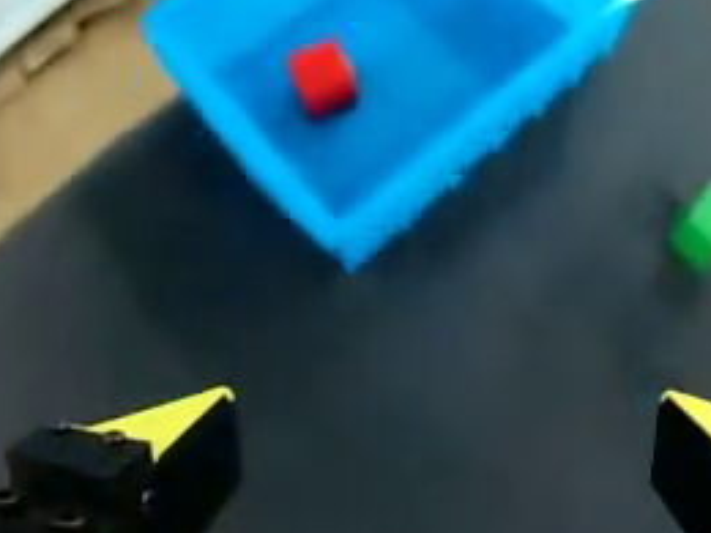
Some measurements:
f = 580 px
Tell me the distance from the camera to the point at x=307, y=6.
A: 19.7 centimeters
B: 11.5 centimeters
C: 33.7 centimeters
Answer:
C
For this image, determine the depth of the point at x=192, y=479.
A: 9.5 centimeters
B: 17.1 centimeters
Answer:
A
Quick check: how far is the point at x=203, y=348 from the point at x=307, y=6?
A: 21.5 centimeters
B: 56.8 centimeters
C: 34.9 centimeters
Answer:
A
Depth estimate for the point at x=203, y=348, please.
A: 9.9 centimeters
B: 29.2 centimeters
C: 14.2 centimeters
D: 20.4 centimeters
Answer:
B
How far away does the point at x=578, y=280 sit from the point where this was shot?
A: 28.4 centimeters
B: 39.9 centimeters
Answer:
A
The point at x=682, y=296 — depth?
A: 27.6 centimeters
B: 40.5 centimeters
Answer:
A
